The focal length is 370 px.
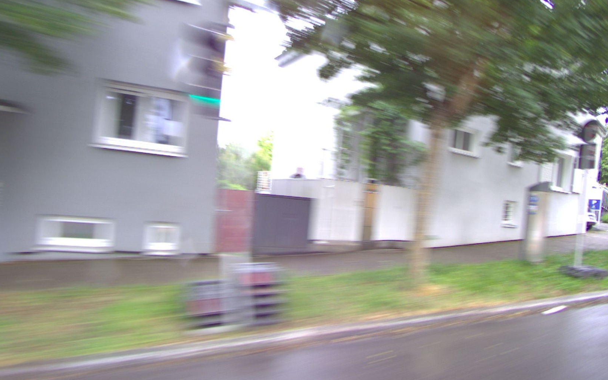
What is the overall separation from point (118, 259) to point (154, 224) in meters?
0.92

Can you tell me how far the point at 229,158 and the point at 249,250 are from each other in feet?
39.0

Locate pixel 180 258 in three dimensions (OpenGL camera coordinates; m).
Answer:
(-2.42, -1.29, -7.06)

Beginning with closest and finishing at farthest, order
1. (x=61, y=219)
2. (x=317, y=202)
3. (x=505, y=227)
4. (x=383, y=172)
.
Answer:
(x=61, y=219)
(x=317, y=202)
(x=383, y=172)
(x=505, y=227)

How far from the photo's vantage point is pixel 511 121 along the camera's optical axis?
7.15 meters

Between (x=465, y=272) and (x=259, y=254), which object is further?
(x=259, y=254)

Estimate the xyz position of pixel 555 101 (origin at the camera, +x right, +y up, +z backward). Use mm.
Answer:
(4139, 1396, -6201)

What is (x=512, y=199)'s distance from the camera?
1203 cm

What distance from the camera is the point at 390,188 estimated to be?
933cm

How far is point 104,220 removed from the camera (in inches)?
272

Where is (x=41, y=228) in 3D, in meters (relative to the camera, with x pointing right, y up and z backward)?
(-4.74, -0.66, -6.47)

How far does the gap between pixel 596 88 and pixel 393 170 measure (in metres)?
5.25

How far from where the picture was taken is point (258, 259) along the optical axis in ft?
24.7

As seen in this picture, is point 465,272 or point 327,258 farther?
point 327,258

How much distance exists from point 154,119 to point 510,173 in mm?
11330

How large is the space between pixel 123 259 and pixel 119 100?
20.8 ft

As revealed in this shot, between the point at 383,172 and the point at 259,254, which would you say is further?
the point at 383,172

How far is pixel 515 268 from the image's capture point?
23.8 feet

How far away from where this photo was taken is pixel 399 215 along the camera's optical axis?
951cm

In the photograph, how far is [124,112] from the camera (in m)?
11.2

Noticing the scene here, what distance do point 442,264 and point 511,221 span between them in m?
6.44

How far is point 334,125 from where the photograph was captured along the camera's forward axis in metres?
12.1

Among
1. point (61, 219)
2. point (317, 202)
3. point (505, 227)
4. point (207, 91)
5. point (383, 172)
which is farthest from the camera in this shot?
point (505, 227)
